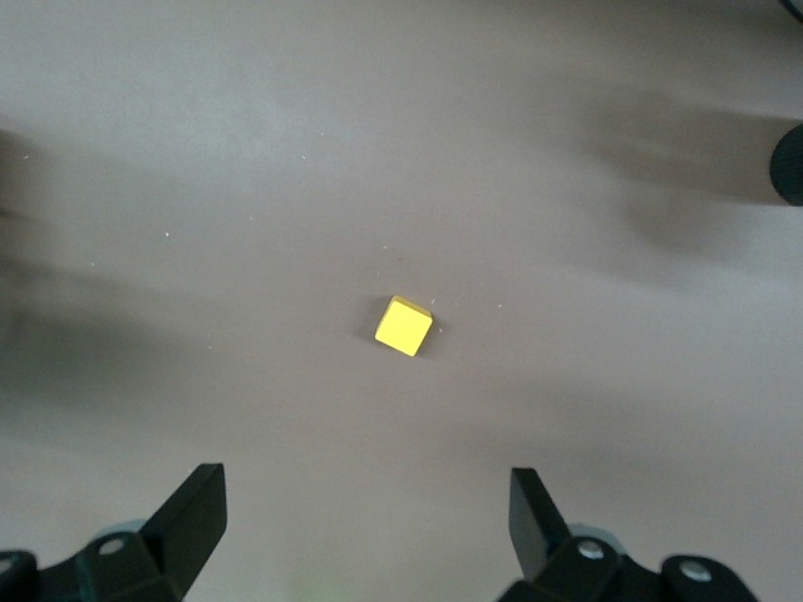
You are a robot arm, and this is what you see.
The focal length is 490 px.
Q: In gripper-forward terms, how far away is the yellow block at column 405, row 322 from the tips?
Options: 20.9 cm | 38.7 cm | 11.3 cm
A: 38.7 cm
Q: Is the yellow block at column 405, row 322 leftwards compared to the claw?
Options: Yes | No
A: No
